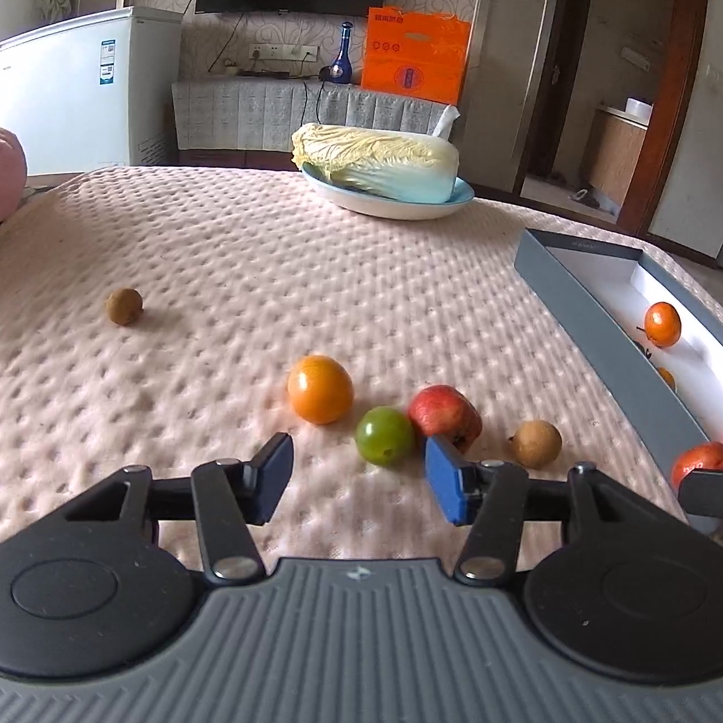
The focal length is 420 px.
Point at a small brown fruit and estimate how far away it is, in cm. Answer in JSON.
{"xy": [126, 303], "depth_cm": 23.6}
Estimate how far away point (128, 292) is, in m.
0.239
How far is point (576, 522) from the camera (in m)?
0.070
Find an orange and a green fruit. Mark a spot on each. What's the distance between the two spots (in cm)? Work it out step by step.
Orange: at (319, 384), depth ≈ 19.4 cm
Green fruit: at (384, 433), depth ≈ 18.1 cm
Difference in the image plane ≈ 3.6 cm
Depth difference = 19.4 − 18.1 = 1.3 cm
Straight-line distance = √(difference in the image plane² + depth difference²) = √(3.6² + 1.3²) = 3.8 cm
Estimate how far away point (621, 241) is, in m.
0.547
